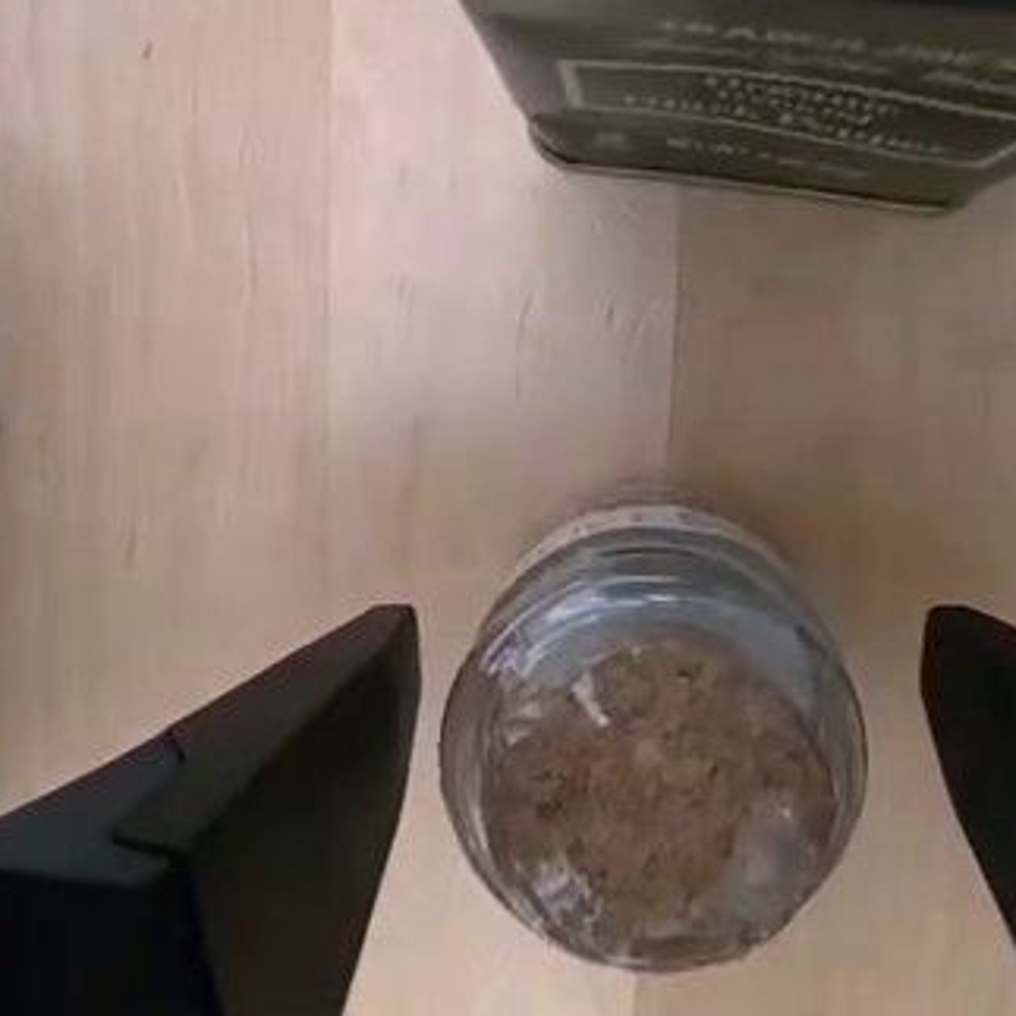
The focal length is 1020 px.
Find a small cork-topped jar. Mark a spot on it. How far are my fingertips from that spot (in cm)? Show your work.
Where the fingertips would meet: at (668, 666), depth ≈ 11.0 cm
Small cork-topped jar: at (652, 734), depth ≈ 8.0 cm
Forward = object depth - fingertip depth = 8.0 - 11.0 = -3.0 cm
Right of the fingertips ≈ -0.4 cm
Down from the fingertips ≈ 0.0 cm
Total distance = √(forward² + right² + down²) = √((-3.0)² + (-0.4)² + 0.0²) = 3.0 cm
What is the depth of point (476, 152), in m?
0.131
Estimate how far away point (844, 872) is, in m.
0.144
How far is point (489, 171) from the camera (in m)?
0.131
